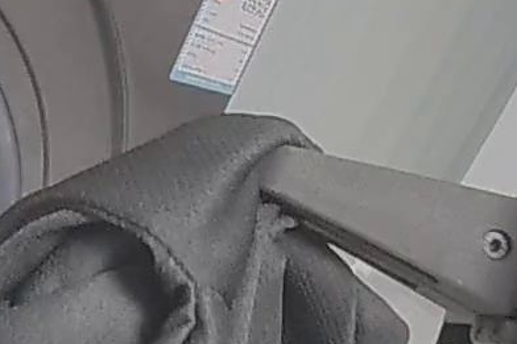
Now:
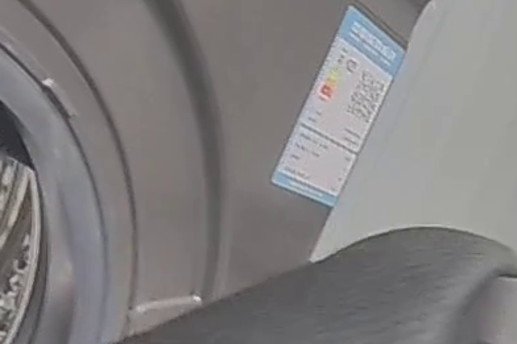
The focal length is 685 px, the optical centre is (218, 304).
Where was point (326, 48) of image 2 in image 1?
out of view
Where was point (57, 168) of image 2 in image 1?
out of view
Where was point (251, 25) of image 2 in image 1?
out of view
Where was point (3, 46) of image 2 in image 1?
out of view
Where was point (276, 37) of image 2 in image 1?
out of view
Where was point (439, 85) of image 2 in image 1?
out of view
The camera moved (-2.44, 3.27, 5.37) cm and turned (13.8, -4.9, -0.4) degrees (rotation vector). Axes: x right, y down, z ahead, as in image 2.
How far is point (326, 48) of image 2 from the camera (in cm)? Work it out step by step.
In image 1: out of view, so can't triangulate
Depth by eye: about 37.0 cm
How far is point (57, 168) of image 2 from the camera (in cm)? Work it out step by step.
In image 1: out of view, so can't triangulate
Depth by eye: about 30.8 cm
